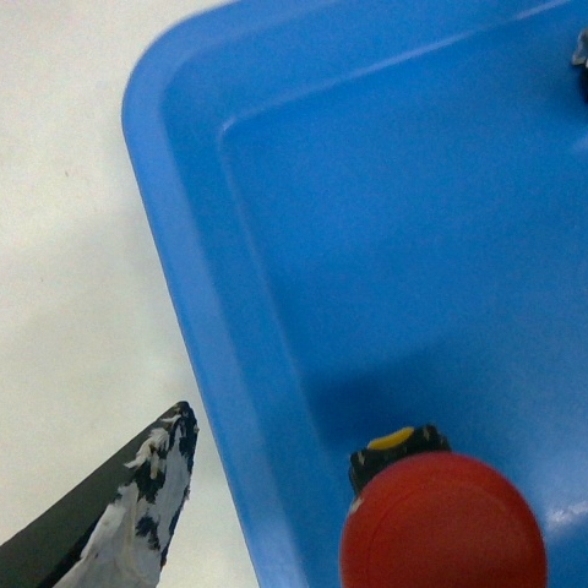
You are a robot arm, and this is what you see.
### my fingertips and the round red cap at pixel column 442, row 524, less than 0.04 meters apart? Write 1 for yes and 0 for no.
1

